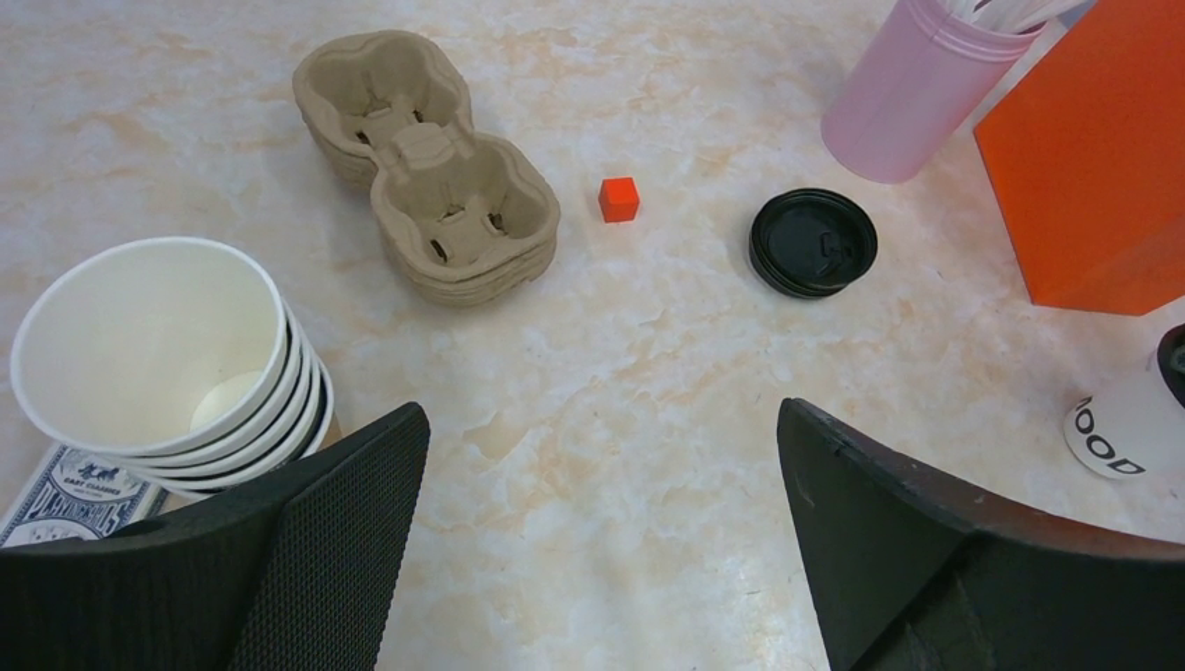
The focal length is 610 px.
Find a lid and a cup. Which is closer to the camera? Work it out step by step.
Lid: pixel (812, 236), depth ≈ 48.9 cm
Cup: pixel (1125, 425), depth ≈ 41.7 cm
Compare the depths: 41.7 < 48.9
Closer: cup
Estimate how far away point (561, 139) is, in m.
0.525
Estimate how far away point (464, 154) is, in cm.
41.1
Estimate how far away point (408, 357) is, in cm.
41.4
